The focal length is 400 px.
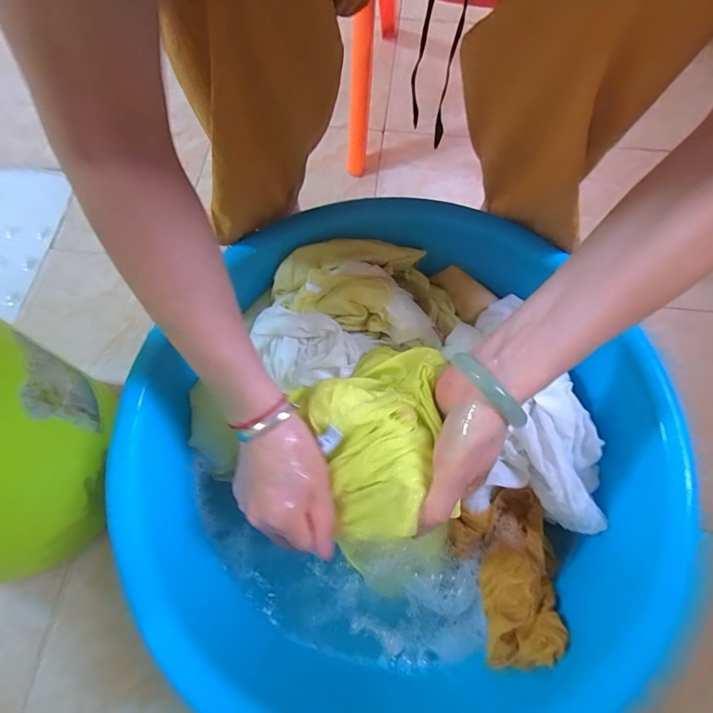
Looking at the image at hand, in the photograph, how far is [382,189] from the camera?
66.8 cm

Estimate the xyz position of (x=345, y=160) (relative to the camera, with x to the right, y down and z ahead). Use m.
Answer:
(-0.017, -0.319, 0.651)

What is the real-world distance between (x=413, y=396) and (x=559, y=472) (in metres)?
0.162

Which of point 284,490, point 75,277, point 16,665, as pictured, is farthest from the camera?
point 75,277

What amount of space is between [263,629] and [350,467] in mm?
183

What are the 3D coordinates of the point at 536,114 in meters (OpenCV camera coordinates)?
(0.120, -0.161, 0.267)

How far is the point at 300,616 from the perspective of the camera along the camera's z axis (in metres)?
0.387

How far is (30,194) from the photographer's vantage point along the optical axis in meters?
0.679

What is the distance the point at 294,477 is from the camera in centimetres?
31.6

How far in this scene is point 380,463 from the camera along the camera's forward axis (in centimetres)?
30.0

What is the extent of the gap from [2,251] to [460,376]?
2.461 ft

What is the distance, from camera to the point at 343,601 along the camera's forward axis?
0.396m

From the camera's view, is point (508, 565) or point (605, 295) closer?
point (605, 295)

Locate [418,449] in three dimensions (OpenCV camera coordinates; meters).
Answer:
(0.046, 0.068, 0.293)

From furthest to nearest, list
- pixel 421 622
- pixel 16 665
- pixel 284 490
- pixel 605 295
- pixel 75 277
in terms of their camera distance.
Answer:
pixel 75 277
pixel 16 665
pixel 421 622
pixel 284 490
pixel 605 295

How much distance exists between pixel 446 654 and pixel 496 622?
0.077 metres

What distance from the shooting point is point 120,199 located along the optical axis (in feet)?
0.789

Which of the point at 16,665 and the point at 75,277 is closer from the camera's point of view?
the point at 16,665

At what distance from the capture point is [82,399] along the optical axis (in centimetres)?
41.7

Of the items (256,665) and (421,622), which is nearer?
(256,665)

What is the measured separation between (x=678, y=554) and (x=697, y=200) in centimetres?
26.7

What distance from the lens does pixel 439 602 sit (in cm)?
38.7

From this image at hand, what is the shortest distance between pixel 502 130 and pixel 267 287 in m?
0.278
